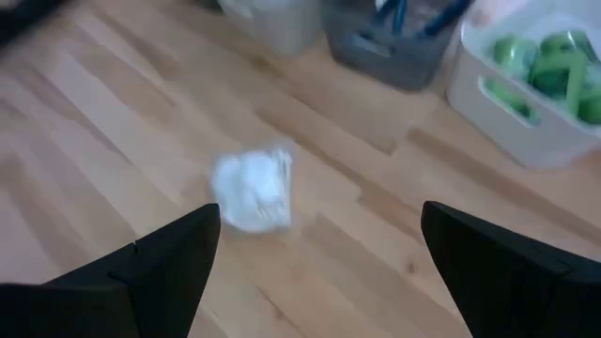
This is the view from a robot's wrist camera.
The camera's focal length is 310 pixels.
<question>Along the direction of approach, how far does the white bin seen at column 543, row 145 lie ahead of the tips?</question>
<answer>14.0 cm.</answer>
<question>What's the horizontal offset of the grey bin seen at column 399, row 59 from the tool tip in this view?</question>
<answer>Right: 8.5 cm.</answer>
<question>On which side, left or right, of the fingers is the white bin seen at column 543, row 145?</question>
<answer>Right.</answer>
